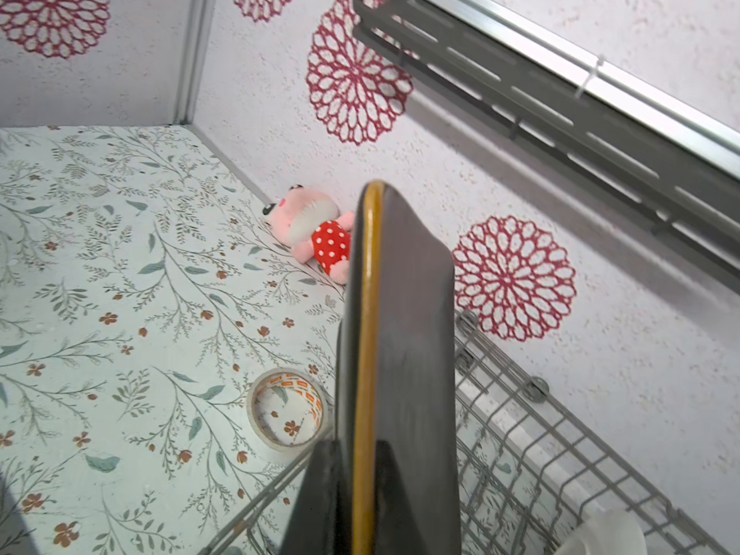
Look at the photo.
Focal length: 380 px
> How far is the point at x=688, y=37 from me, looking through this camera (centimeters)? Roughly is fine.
Approximately 37 cm.
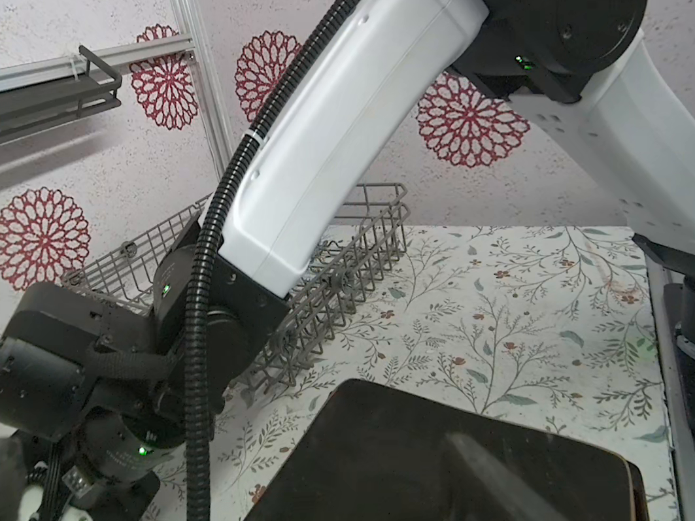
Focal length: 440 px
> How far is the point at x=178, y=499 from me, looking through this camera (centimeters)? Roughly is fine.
Approximately 41 cm.
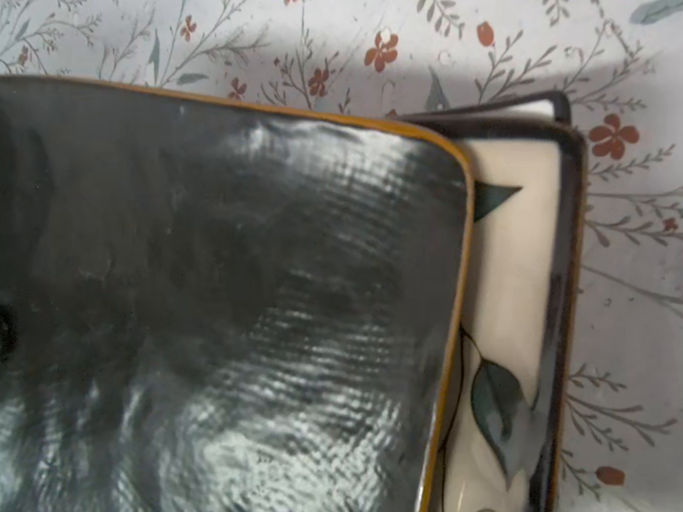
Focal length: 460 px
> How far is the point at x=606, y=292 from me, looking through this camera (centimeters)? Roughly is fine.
Approximately 13 cm.
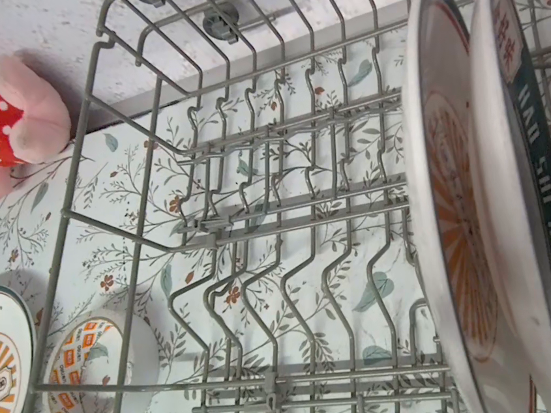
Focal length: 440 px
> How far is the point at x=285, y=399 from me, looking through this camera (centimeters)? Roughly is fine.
Approximately 29 cm.
